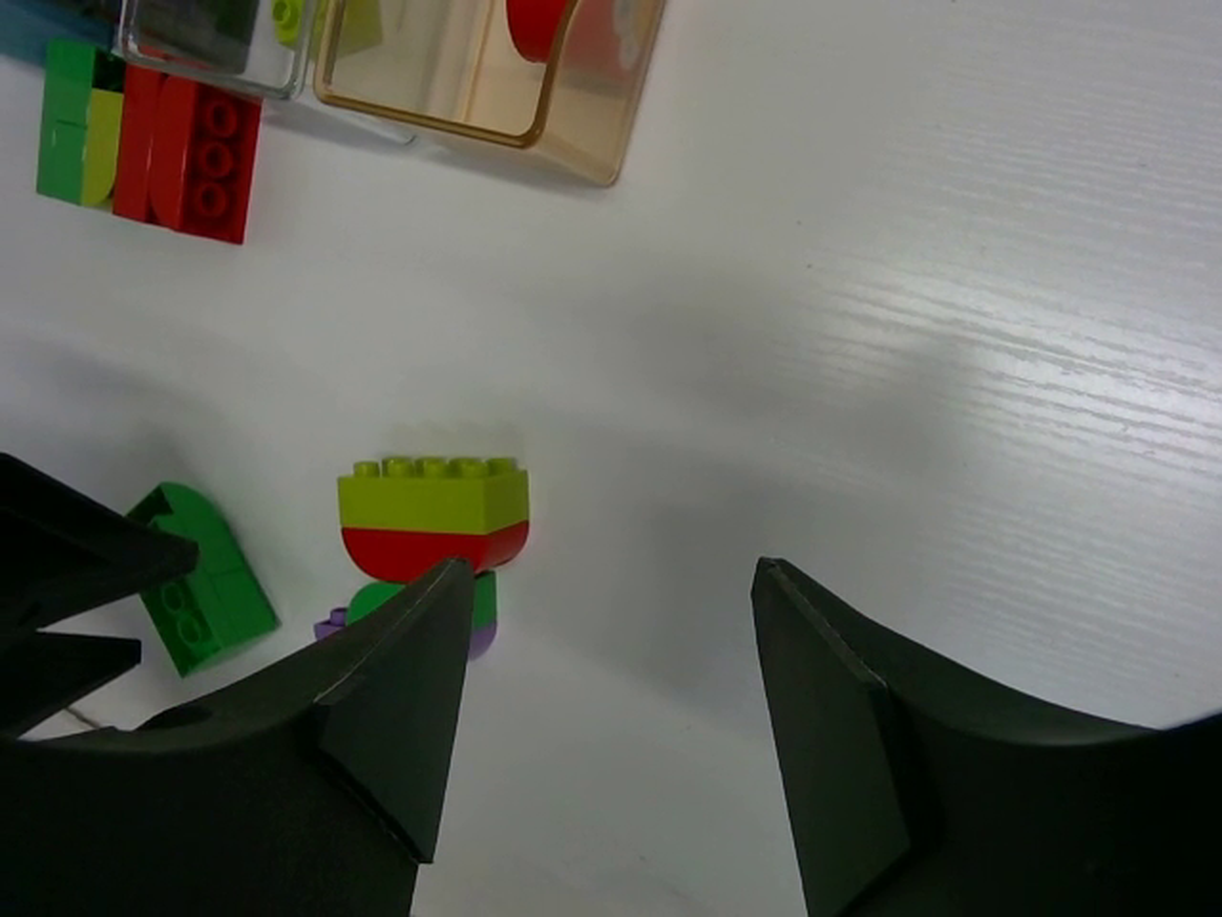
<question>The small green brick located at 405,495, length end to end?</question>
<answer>approx. 7.0 centimeters</answer>
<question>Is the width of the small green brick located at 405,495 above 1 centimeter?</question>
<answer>yes</answer>
